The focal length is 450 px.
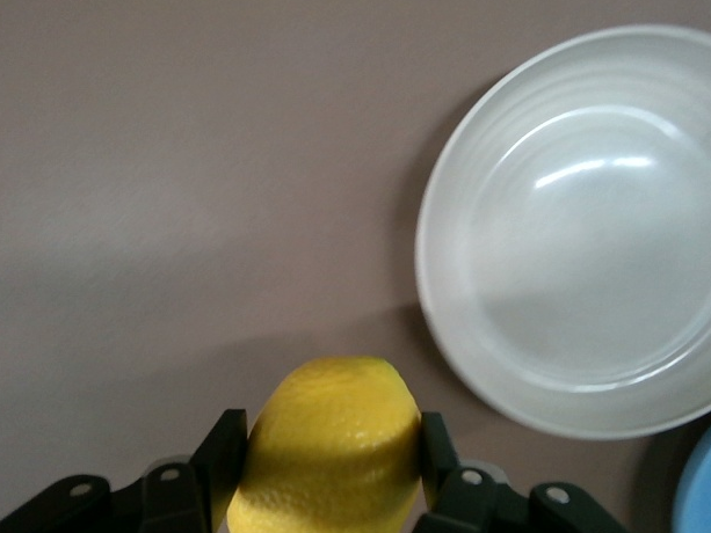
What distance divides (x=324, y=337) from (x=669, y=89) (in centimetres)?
21.2

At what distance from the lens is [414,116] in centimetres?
23.1

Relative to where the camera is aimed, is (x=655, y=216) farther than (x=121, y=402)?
No

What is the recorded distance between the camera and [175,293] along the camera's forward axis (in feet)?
0.805

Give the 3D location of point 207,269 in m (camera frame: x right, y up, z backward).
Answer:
(-0.080, -0.002, -0.243)

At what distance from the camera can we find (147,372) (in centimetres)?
25.2

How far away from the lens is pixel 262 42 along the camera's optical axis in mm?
226

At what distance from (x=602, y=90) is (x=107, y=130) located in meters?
0.249

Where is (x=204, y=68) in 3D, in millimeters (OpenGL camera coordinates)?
(-76, 100, -228)

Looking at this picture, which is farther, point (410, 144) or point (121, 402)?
point (121, 402)

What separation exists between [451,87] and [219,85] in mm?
118

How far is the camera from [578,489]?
0.105 m

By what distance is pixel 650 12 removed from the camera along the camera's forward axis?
0.222 metres

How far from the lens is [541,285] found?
0.235m

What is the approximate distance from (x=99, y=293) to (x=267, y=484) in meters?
0.168

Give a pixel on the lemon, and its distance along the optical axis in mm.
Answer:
(325, 454), 133 mm

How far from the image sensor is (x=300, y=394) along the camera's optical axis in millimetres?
145
